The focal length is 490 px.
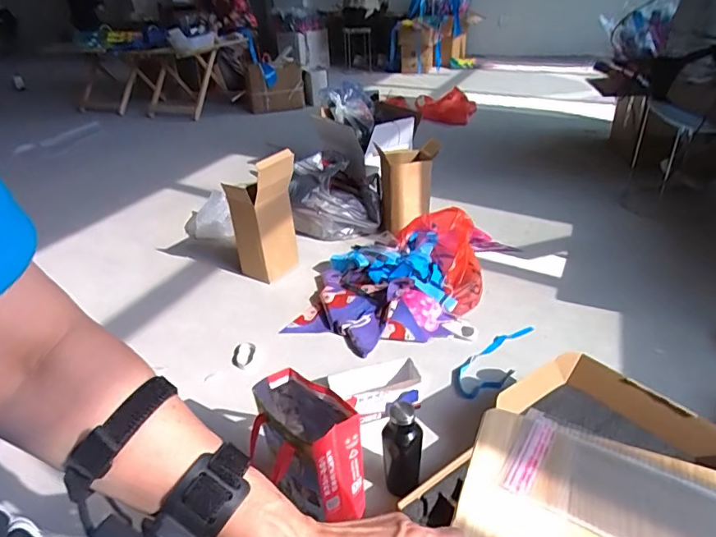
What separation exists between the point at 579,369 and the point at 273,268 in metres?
0.993

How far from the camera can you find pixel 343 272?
1.647 m

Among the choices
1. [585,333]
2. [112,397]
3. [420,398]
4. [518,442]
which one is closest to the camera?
[112,397]

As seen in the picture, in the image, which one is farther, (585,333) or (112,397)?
(585,333)

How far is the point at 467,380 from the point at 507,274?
53.0cm

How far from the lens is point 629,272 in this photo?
1631mm

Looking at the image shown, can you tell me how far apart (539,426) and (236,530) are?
323 millimetres

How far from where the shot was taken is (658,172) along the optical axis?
7.129 ft

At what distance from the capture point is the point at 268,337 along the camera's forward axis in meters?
1.470

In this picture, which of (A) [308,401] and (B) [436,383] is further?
(B) [436,383]

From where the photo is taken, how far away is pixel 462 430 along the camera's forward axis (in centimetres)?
112.5

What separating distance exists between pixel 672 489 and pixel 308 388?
0.593 metres

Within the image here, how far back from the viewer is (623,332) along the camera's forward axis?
1406mm

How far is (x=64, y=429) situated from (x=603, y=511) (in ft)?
1.346

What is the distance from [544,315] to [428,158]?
696 mm

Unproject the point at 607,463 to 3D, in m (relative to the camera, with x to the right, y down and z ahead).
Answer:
(0.234, 0.183, 0.456)

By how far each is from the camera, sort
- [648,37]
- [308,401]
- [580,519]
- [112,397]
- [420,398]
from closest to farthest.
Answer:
1. [112,397]
2. [580,519]
3. [308,401]
4. [420,398]
5. [648,37]

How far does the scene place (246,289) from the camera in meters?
1.740

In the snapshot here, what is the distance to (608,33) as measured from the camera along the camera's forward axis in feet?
7.632

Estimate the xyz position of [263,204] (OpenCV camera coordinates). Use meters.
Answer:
(-0.307, -0.206, 1.574)

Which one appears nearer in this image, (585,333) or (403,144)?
(585,333)

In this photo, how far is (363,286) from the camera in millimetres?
1548

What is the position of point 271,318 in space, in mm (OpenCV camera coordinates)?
(-278, 159, 1561)
